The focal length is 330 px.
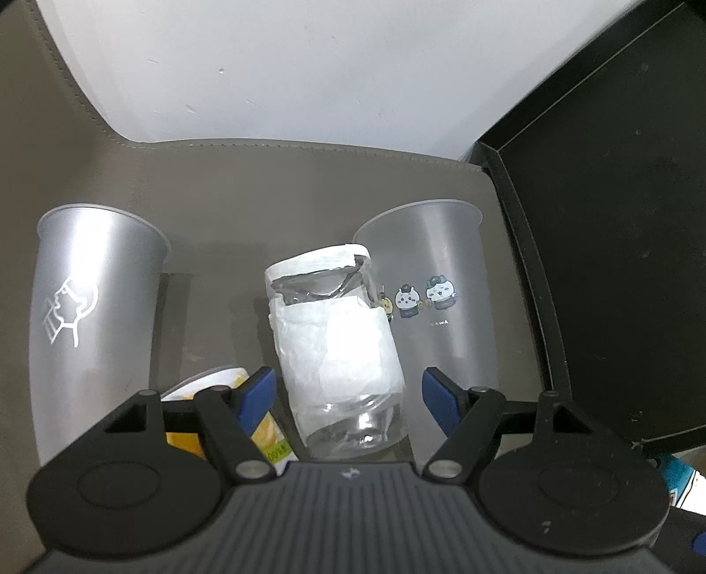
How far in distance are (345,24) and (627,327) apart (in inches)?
13.12

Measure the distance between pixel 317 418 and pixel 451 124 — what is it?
0.306 meters

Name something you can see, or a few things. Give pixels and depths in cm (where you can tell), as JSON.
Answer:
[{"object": "frosted plastic cup", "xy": [435, 300], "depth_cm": 16.0}, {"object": "paper-wrapped clear glass cup", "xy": [338, 349]}]

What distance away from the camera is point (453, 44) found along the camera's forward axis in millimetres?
211

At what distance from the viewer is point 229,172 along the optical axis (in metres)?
0.228

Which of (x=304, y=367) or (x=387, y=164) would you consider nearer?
(x=304, y=367)

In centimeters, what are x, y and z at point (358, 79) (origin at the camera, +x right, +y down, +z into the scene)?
(0.6, -19.2, 24.5)

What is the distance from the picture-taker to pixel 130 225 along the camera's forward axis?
0.125 m

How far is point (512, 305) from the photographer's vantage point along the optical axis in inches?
10.53

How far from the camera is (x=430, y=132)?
30.7 centimetres

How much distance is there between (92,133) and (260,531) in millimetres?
285

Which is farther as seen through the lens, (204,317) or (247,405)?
(204,317)

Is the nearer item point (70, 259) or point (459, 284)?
point (70, 259)

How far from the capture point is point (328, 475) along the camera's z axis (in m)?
0.059

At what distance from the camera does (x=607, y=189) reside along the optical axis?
21.8cm

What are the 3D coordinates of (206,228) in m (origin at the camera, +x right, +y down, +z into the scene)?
(-0.099, -0.048, 0.207)

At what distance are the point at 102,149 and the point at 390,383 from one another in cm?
27.1

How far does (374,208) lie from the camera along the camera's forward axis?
10.04 inches
